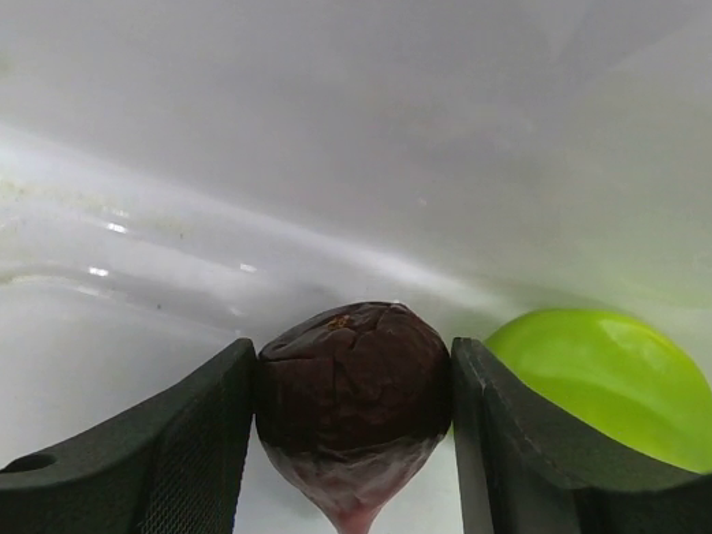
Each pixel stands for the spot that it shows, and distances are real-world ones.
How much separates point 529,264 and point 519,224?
0.013m

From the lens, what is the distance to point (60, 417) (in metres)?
0.152

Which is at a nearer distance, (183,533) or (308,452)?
(183,533)

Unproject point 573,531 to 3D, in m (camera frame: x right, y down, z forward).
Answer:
(0.022, 0.027, 0.059)

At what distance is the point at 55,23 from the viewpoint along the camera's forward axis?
0.144 meters

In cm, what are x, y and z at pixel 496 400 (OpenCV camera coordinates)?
(2.4, 2.3, 9.9)

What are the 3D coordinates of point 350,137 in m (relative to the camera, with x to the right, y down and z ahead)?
(-0.001, -0.034, 0.156)

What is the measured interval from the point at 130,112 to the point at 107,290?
0.151 ft

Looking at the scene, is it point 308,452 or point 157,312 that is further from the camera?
point 157,312

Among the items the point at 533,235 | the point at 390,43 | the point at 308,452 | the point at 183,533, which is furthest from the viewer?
the point at 533,235

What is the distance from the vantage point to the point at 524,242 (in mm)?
169

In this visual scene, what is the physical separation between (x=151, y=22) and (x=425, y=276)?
0.098 metres

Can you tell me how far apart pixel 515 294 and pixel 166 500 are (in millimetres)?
123

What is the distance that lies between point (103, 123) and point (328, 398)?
3.59 inches

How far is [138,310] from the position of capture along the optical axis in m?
0.159

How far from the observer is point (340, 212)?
167 millimetres

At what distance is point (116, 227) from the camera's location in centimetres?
15.8

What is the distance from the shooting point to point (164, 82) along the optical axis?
0.487ft

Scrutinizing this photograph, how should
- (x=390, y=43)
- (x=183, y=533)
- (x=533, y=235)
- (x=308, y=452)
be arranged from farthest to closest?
1. (x=533, y=235)
2. (x=390, y=43)
3. (x=308, y=452)
4. (x=183, y=533)

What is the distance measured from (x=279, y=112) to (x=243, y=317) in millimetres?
56

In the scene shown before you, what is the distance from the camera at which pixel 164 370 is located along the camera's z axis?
0.524ft

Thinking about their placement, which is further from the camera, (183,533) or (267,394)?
(267,394)

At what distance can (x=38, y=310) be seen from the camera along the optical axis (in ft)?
0.500
